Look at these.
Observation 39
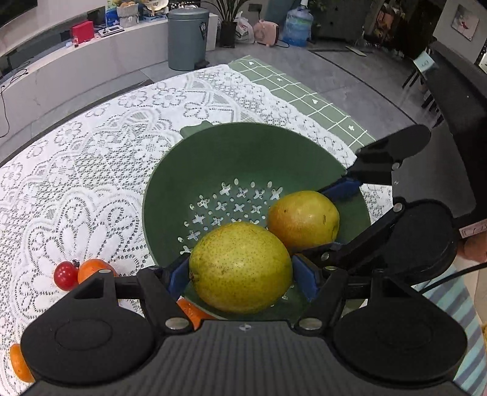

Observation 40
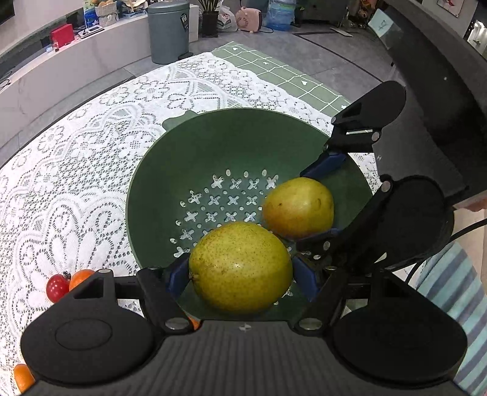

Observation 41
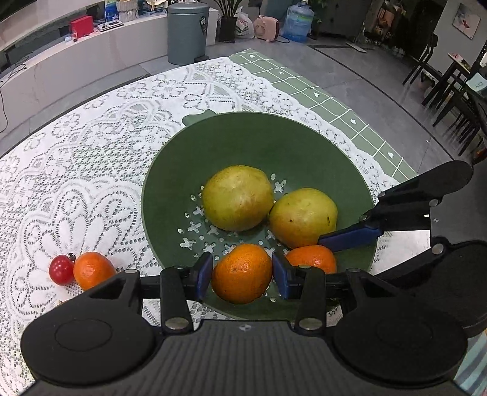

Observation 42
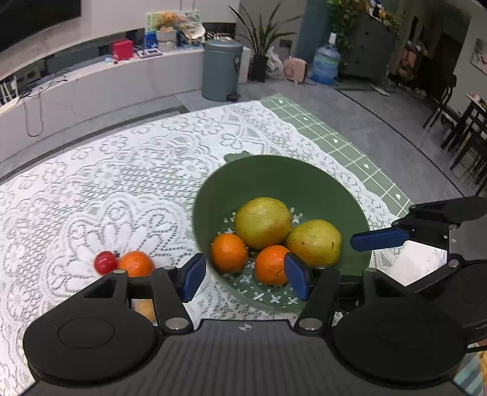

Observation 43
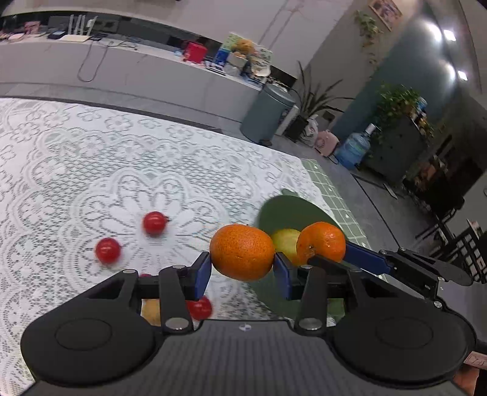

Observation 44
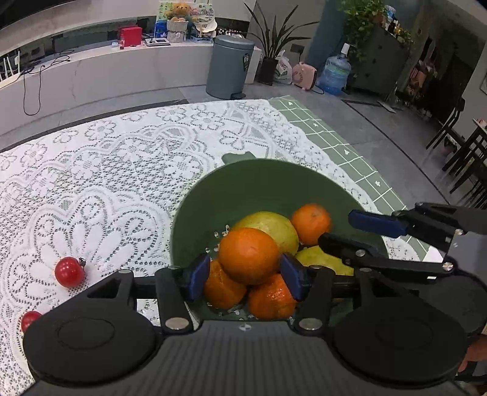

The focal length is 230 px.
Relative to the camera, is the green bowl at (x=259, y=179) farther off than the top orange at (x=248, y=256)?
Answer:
yes
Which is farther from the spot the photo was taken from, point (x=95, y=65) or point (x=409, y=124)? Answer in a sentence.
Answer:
The more distant is point (x=409, y=124).
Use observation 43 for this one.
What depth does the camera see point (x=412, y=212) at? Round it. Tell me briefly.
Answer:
Depth: 116 inches.
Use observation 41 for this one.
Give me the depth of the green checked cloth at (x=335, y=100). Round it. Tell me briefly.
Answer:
Roughly 17 inches.
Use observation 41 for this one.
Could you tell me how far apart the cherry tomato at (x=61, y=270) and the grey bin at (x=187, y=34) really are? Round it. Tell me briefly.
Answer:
Around 53 inches, point to point.
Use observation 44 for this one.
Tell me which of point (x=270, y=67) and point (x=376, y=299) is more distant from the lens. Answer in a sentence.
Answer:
The farther one is point (x=270, y=67).
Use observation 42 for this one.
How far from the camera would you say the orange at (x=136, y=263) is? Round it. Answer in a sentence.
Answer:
The depth is 8 inches.
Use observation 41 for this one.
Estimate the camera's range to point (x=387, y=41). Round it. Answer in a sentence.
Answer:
I'd estimate 118 inches.
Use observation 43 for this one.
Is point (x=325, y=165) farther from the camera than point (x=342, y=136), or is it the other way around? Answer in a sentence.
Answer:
Point (x=342, y=136) is further away.
